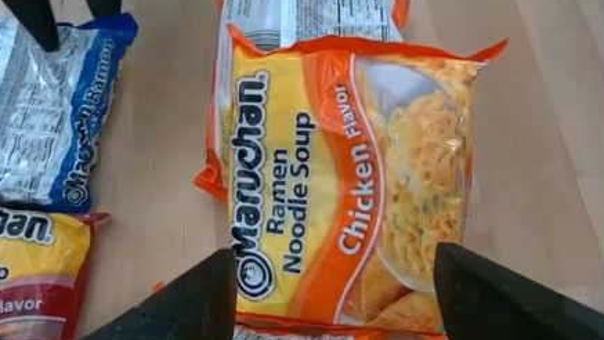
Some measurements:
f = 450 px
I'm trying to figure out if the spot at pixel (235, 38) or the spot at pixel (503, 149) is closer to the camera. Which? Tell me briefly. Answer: The spot at pixel (235, 38) is nearer.
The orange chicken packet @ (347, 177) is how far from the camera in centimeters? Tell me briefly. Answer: That's 18.7 centimetres.
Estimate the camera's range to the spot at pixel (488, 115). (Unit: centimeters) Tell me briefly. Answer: The spot at pixel (488, 115) sits about 24.9 centimetres away.
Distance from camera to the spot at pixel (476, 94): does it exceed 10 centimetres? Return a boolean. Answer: true
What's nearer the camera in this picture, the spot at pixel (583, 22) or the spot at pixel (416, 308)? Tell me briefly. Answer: The spot at pixel (416, 308) is closer to the camera.
